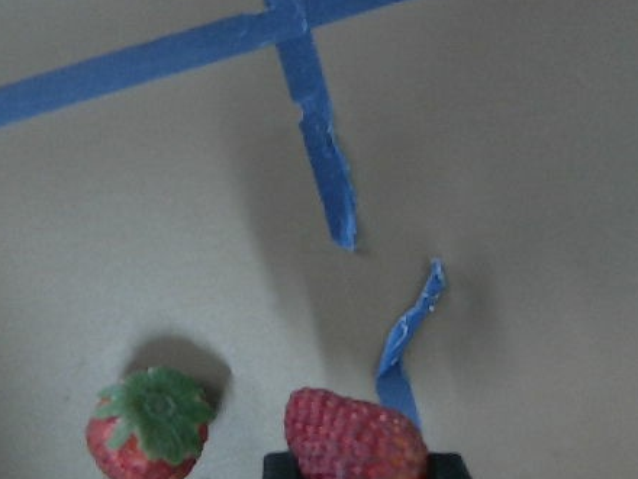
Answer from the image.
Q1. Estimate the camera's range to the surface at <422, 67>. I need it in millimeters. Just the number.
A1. 177

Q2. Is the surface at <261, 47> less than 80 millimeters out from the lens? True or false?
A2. False

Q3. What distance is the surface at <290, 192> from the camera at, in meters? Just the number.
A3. 0.182

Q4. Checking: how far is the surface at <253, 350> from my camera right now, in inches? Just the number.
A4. 7.5

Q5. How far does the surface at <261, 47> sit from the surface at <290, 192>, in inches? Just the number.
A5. 1.5

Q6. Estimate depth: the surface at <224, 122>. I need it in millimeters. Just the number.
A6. 179

